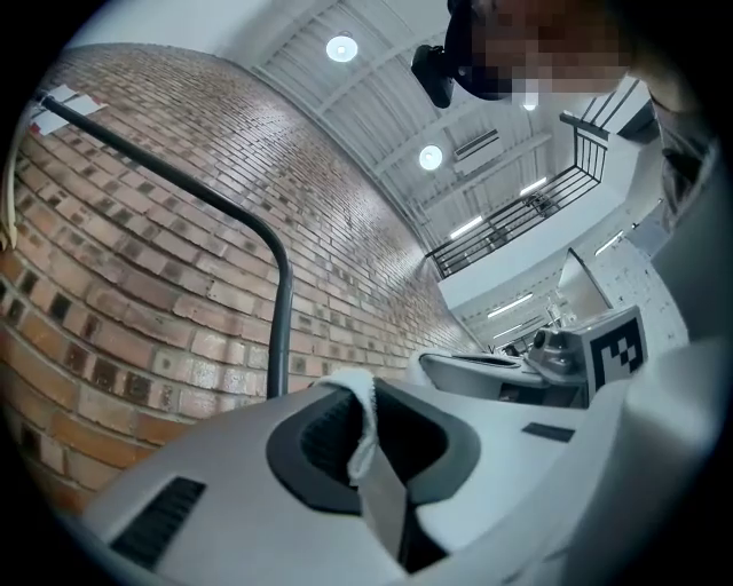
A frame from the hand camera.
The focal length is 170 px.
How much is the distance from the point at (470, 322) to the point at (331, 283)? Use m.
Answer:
5.232 meters
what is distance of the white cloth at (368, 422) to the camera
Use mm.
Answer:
88 millimeters
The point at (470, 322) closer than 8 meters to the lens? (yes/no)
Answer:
yes
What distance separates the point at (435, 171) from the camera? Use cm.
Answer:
397.5 centimeters
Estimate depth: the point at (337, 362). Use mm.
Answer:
530 millimeters
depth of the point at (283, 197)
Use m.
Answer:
0.698 meters
